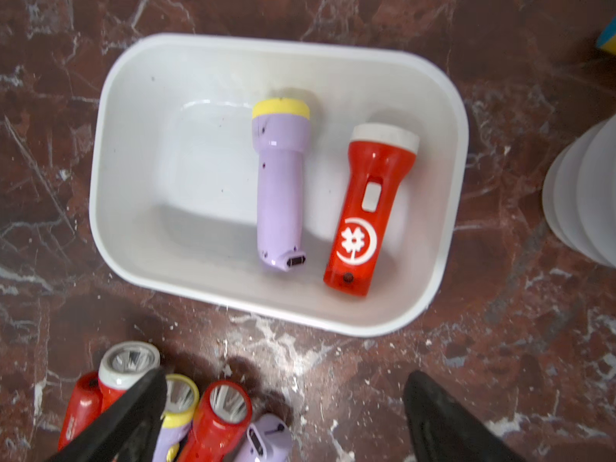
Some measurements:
Distance from the claw tips to the lilac flashlight at (282, 114) is estimated at 16 cm.
Distance from the claw tips to the white storage box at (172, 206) is estimated at 20 cm.
Distance from the claw tips to the red flashlight at (382, 148) is estimated at 15 cm.
